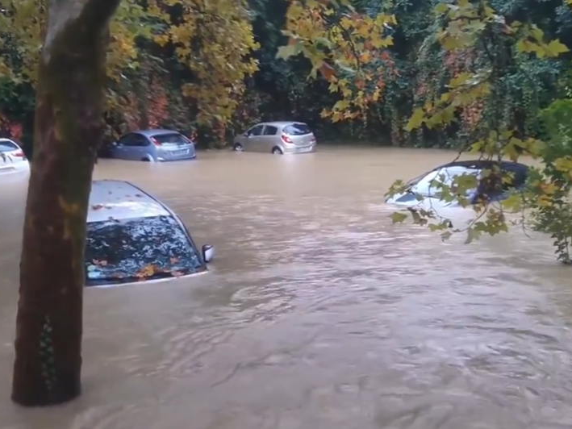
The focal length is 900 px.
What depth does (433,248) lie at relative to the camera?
12.7 m

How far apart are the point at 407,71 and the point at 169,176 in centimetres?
1301

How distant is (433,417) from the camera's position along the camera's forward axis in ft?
20.8

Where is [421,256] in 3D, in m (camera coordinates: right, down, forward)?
(1.84, 0.56, 12.24)

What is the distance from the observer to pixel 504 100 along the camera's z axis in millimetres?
6765

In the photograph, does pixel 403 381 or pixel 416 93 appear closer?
pixel 403 381

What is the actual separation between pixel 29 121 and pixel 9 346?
67.9ft

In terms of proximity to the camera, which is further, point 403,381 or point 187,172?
point 187,172

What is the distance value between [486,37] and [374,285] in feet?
16.6

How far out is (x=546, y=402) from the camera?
21.8 feet

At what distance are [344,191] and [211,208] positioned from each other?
3532mm

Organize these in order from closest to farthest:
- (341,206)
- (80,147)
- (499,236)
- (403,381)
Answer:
(80,147)
(403,381)
(499,236)
(341,206)

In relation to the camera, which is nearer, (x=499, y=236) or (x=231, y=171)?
(x=499, y=236)

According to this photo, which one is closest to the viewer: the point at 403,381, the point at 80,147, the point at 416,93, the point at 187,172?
the point at 80,147

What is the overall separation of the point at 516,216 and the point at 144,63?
779 cm

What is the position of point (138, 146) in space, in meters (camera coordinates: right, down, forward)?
(-4.48, -2.07, 27.42)

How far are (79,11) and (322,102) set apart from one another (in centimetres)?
3122

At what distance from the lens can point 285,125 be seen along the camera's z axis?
103 feet

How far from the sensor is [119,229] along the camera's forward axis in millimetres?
9313

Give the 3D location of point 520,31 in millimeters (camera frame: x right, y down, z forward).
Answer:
(1433, -1116, 5515)

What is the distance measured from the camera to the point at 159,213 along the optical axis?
9.78m

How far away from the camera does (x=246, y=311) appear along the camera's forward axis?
30.1 feet

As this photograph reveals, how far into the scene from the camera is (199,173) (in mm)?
23579
